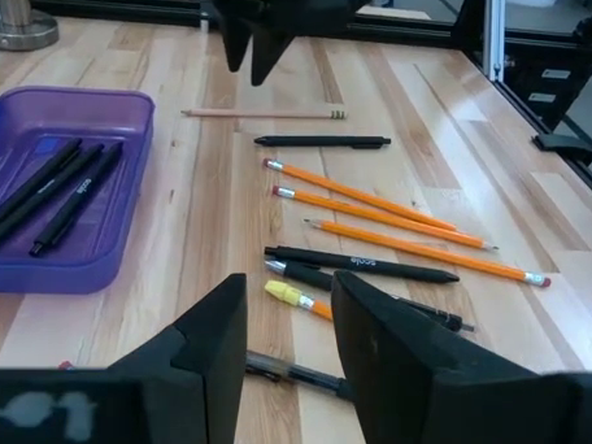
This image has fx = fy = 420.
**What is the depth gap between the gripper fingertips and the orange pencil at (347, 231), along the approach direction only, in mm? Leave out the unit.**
216

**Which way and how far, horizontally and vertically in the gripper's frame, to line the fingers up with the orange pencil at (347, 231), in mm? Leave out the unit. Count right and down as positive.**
62, 69

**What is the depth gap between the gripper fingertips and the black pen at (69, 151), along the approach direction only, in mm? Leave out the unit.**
268

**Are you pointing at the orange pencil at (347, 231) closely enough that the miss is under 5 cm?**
No

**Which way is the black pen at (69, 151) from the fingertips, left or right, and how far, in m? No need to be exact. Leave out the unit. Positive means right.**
-0.17

